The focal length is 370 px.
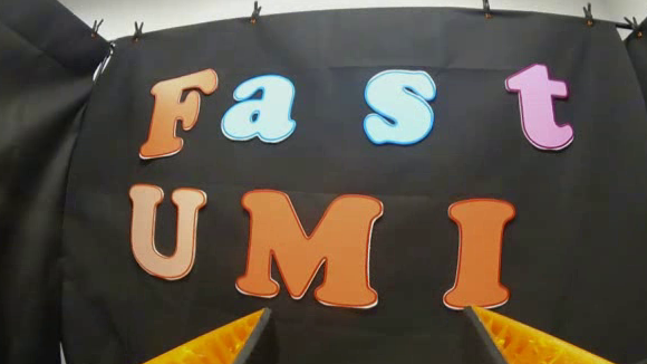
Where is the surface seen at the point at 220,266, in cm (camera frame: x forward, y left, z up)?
(80.9, 24.3, -22.4)

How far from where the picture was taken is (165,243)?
2.857 ft

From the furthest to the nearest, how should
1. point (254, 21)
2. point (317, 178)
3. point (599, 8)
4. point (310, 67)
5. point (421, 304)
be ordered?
point (599, 8), point (254, 21), point (310, 67), point (317, 178), point (421, 304)

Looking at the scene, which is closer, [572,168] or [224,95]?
[572,168]

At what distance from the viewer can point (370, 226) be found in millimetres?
747

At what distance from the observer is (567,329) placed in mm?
605

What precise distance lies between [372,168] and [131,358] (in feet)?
3.026

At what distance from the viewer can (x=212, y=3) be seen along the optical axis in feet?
5.349

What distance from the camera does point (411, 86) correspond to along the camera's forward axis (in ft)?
2.714

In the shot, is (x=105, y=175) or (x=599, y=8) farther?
(x=599, y=8)

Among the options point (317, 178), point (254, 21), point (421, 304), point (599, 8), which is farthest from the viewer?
point (599, 8)

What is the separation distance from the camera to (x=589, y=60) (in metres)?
0.759

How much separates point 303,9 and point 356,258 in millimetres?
873

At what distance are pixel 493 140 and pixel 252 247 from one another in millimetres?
603

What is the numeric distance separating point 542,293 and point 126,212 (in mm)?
1075

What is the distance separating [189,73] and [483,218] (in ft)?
3.140

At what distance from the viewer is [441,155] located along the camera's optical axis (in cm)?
76.1

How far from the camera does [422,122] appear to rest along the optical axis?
79.2cm

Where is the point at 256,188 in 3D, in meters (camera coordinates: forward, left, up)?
(0.838, 0.157, -0.017)

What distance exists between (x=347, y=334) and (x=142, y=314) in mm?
564

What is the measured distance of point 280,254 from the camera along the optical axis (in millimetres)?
774

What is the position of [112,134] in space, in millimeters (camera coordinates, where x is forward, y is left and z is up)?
(1044, 696, 164)

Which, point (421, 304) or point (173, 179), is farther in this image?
point (173, 179)
